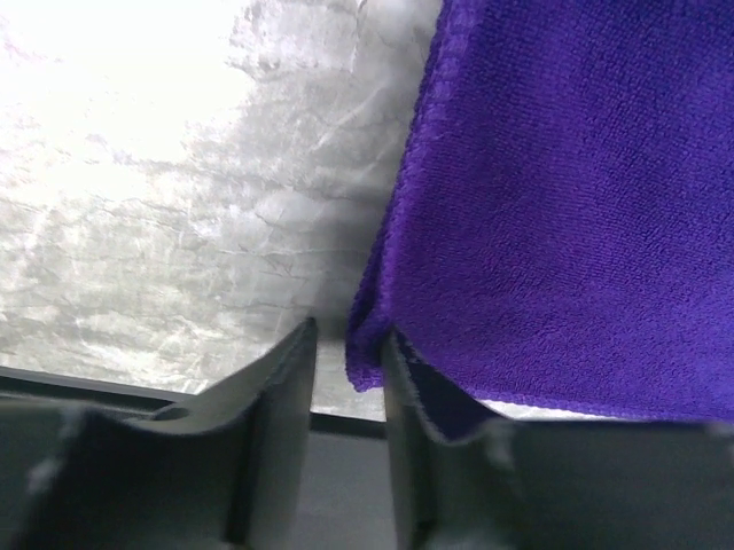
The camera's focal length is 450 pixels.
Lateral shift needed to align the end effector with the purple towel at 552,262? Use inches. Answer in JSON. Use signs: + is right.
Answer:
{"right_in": 2.4}
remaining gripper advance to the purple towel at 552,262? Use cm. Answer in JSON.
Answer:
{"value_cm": 0.6}
